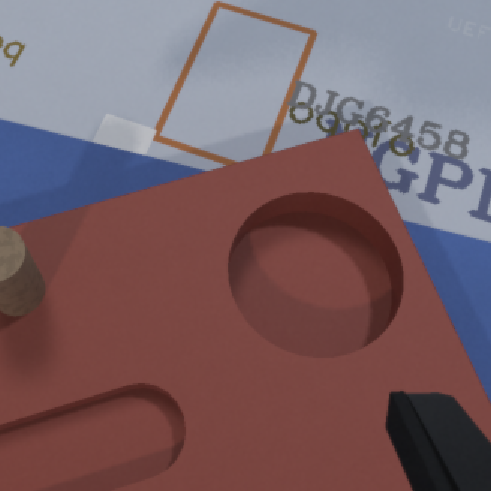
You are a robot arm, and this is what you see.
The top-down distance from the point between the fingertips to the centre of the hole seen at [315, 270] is 67 mm.
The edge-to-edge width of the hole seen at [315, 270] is 46 mm.
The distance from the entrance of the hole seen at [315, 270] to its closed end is 13 mm.
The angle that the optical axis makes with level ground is 68 deg.
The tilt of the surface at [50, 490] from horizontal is 0 deg.
